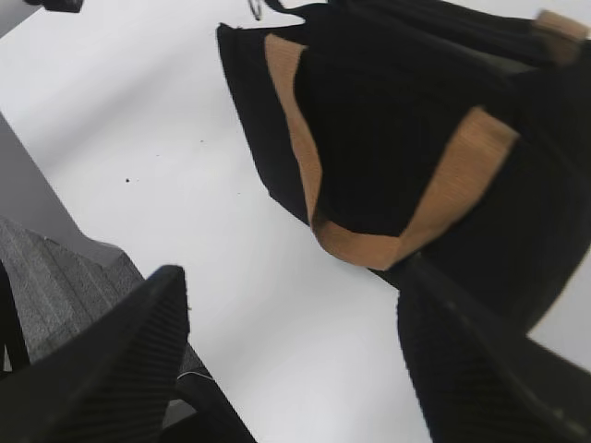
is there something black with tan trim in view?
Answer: yes, there is
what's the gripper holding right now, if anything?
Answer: nothing that i can see
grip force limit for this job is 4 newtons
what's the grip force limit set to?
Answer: 4 newtons
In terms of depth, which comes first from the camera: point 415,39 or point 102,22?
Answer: point 415,39
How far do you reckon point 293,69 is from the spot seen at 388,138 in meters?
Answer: roughly 0.074 m
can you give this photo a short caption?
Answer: black and tan fabric item on a white surface
